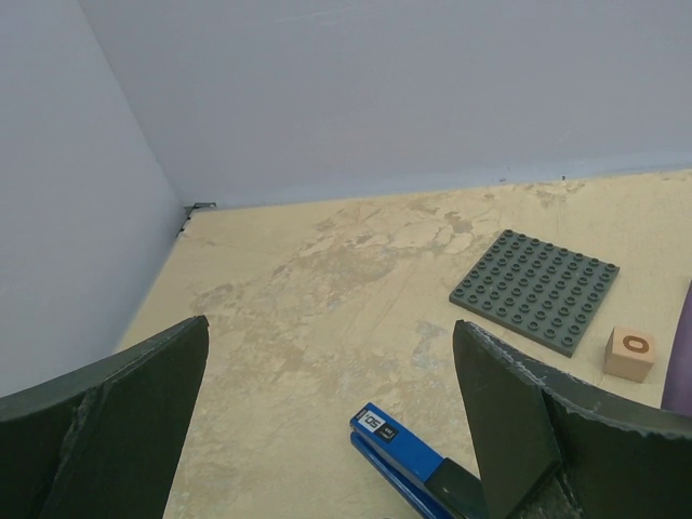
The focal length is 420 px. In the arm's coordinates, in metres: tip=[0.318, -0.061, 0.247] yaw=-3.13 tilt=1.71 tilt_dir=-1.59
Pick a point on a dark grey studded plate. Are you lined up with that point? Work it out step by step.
Dark grey studded plate: at (539, 289)
Going straight down, the gripper lands: below the picture
Offset right in the picture ≈ 0.168 m
Offset up in the picture ≈ 0.212 m
Picture right, in the arm's axes = (cos(yaw), sin(yaw)) = (cos(-3.13), sin(-3.13)) = (-1.000, -0.012)
Picture up, in the arm's axes = (-sin(yaw), cos(yaw)) = (0.012, -1.000)
Move = offset right × picture right + offset up × picture up = 0.168 × (-1.000, -0.012) + 0.212 × (0.012, -1.000) = (-0.165, -0.214) m
New position = tip + move = (0.318, -0.061) + (-0.165, -0.214) = (0.153, -0.275) m
Distance to move = √((-0.165)² + (-0.214)²) = 0.270 m
Lined up (within 0.02 m)? 0.270 ≥ 0.02, so no
